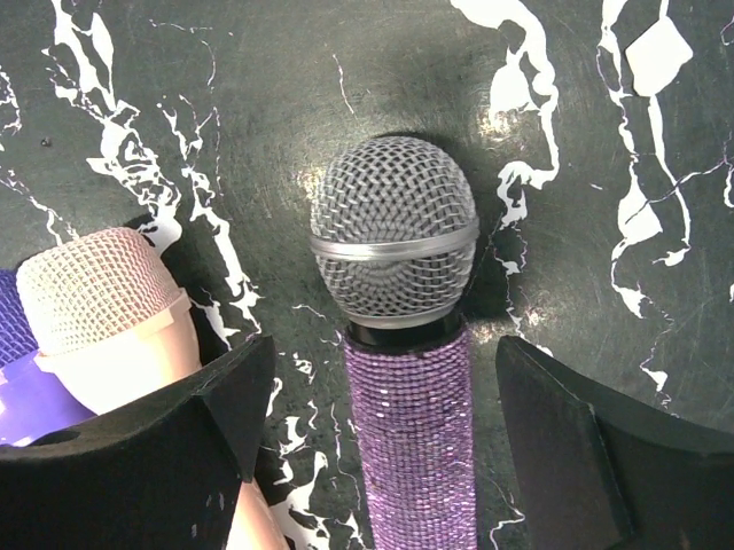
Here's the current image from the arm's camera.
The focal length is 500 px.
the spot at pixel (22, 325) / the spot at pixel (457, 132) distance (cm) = 16.2
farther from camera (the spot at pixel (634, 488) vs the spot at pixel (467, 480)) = spot at pixel (467, 480)
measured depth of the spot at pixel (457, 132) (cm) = 16.6
